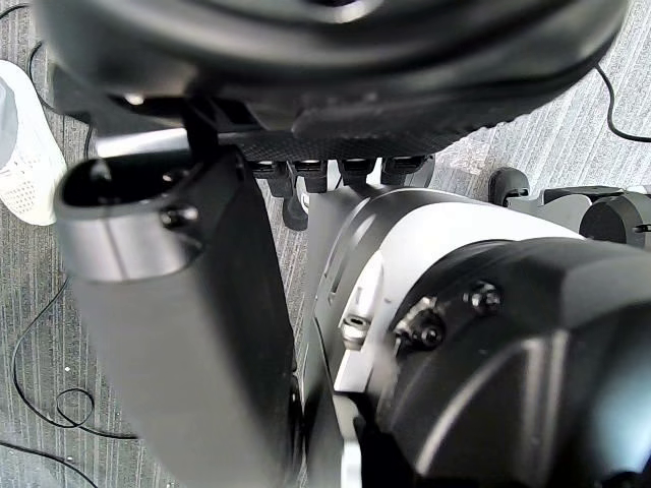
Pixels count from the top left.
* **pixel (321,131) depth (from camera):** 6.4 cm.
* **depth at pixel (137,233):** 4.1 cm.
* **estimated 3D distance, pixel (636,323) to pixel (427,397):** 4.5 cm.
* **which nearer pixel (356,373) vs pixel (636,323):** Pixel (636,323).
